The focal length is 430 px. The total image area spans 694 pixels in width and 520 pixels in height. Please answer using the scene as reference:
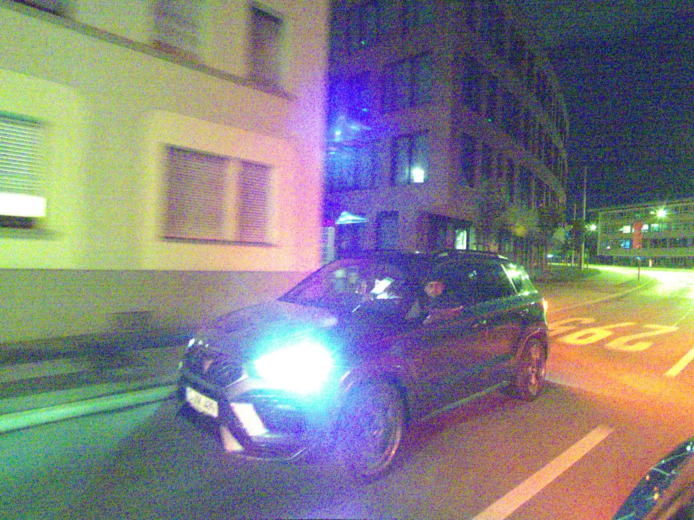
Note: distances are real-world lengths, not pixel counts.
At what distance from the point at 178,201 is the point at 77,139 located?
1878mm

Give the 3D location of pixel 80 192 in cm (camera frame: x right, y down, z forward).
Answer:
(-417, -102, 647)

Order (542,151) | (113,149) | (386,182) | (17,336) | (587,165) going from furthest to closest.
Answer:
(587,165) > (542,151) > (386,182) > (113,149) > (17,336)

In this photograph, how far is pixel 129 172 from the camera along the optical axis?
22.8 ft

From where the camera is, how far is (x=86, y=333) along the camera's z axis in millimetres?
6527

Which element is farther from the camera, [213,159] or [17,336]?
[213,159]

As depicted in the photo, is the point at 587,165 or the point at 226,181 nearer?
the point at 226,181

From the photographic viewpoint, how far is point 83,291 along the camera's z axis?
6472 mm

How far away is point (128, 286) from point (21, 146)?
99.0 inches

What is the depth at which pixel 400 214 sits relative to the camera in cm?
2447

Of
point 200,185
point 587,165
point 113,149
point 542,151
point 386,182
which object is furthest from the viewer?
point 587,165

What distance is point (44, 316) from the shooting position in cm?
612

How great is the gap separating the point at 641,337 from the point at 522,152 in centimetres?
2519

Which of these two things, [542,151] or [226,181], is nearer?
[226,181]

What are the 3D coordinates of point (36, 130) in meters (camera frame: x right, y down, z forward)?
(-4.72, -1.89, 6.22)

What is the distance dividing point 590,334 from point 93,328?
922cm

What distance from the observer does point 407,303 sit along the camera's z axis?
4.88m

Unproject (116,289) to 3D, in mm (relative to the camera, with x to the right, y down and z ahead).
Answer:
(-3775, 465, 6799)

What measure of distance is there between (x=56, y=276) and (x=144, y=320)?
1.54m

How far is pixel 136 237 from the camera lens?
7.09 m

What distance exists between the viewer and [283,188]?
30.0 feet

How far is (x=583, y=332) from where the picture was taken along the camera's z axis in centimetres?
917

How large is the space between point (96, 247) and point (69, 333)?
135 centimetres
